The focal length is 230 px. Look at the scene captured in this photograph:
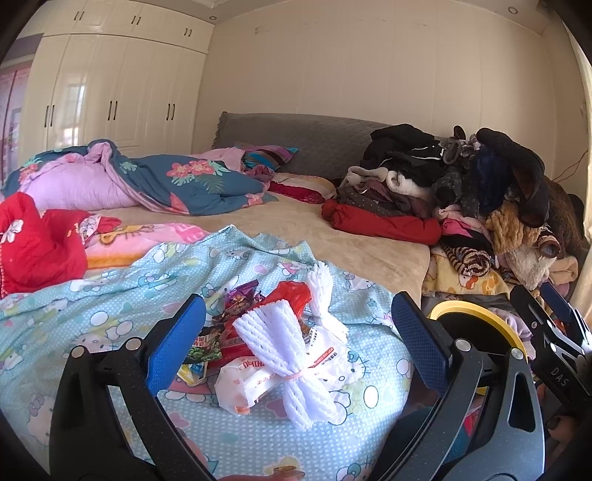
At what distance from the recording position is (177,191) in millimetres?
816

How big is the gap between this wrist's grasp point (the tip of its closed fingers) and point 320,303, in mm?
165

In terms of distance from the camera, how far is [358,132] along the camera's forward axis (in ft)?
4.891

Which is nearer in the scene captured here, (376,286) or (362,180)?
(376,286)

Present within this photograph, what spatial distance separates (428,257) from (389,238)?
211 millimetres

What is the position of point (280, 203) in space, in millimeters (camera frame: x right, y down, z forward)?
(-81, -171, 1210)

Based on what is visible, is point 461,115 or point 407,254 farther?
point 461,115

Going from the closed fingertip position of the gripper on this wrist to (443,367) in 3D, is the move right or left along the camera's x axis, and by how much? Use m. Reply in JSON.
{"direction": "right", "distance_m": 0.053}

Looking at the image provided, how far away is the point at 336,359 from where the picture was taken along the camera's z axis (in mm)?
245

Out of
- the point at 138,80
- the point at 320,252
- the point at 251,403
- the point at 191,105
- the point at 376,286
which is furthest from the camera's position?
the point at 191,105

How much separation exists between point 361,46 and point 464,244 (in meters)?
1.799

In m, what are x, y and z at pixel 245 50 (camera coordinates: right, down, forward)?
(-0.584, -2.165, 1.964)

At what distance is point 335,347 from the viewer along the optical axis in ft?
0.843

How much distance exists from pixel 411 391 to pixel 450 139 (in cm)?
152.4

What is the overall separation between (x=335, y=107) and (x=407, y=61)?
770 millimetres

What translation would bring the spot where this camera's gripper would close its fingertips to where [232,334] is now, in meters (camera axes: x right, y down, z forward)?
(-0.079, 0.090, 0.129)

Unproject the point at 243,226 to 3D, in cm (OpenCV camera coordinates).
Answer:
(-19.0, -3.2, 81.1)

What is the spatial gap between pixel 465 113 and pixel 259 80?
78.16 inches

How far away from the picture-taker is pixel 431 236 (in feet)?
2.848

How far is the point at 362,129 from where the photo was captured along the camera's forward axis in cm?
149.2

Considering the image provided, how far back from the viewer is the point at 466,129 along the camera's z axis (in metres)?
1.214

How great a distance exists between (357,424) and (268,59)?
106.47 inches

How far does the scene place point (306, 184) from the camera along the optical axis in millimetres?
1462

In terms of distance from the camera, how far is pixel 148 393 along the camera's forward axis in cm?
4.3

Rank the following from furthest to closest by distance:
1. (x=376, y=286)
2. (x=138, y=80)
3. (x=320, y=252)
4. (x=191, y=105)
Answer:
(x=191, y=105)
(x=138, y=80)
(x=320, y=252)
(x=376, y=286)

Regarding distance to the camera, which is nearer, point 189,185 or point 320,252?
point 320,252

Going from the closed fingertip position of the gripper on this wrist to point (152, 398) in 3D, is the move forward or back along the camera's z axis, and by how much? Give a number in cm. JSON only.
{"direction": "back", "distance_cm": 8.9}
